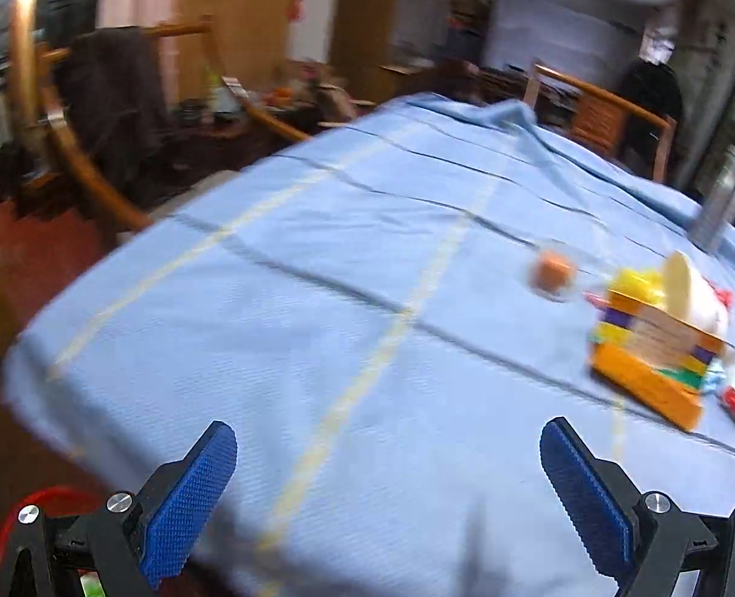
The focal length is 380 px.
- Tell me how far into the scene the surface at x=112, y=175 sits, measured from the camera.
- 65.6 cm.
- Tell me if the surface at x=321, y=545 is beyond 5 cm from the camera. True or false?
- True.
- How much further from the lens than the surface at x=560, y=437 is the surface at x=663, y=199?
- 47.4 cm.
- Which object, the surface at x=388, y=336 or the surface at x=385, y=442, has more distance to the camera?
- The surface at x=388, y=336.
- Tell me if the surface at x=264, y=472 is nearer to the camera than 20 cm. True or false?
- True.
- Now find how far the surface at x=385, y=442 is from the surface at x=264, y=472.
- 5.8 cm.
